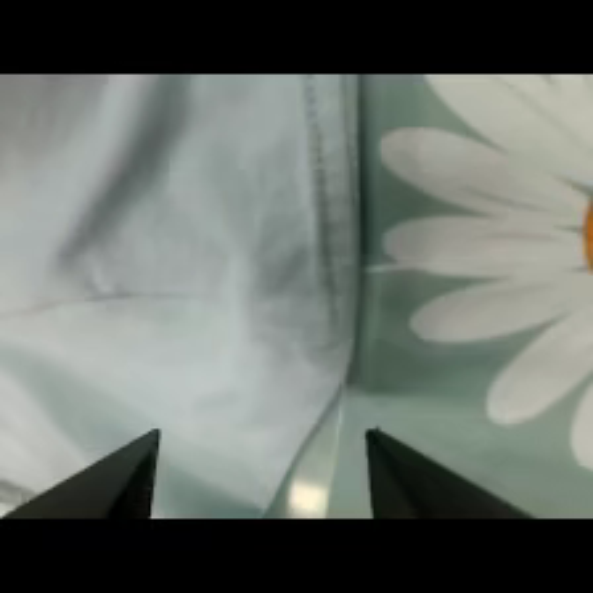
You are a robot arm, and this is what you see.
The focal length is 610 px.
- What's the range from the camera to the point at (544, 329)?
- Its depth is about 0.131 m.
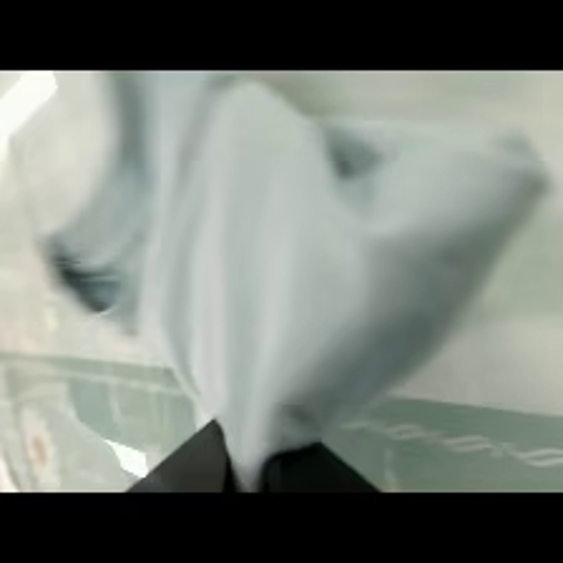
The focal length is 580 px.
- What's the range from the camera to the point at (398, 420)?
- Its depth is about 0.297 m.
